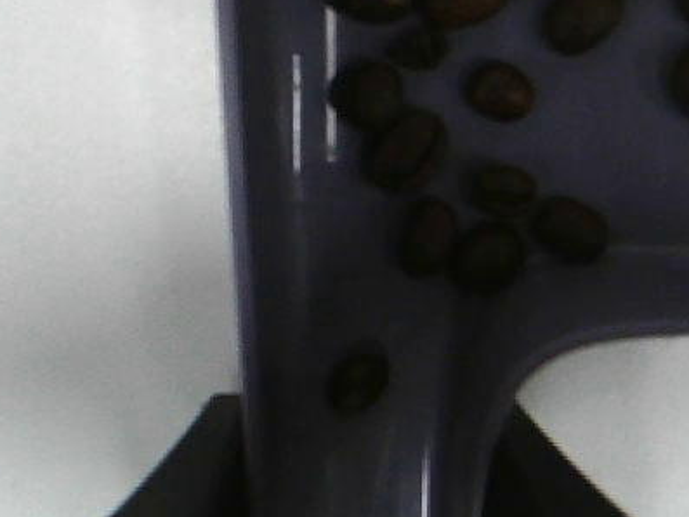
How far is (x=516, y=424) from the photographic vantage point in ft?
0.350

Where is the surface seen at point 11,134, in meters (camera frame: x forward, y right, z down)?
(0.113, -0.043, -0.016)

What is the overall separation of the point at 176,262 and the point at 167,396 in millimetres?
21

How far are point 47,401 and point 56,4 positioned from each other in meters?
0.056

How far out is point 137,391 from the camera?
125 mm

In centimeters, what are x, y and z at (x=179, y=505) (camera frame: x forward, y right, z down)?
(8.9, -1.7, 2.5)

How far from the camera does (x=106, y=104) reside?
0.364ft

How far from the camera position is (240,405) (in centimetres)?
11.4

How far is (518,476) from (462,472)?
0.073ft

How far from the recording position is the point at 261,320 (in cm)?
11.4

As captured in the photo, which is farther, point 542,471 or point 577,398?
point 577,398

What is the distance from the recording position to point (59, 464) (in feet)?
0.423

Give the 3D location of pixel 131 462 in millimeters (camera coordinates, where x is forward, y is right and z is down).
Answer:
(129, -32, 30)

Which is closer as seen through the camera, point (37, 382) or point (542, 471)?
point (542, 471)

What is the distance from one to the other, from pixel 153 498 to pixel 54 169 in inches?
1.87

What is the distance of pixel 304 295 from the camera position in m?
0.113

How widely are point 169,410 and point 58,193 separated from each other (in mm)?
35

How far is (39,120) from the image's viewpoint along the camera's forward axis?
0.367ft

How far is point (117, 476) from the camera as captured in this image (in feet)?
0.427

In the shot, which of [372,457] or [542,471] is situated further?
[372,457]
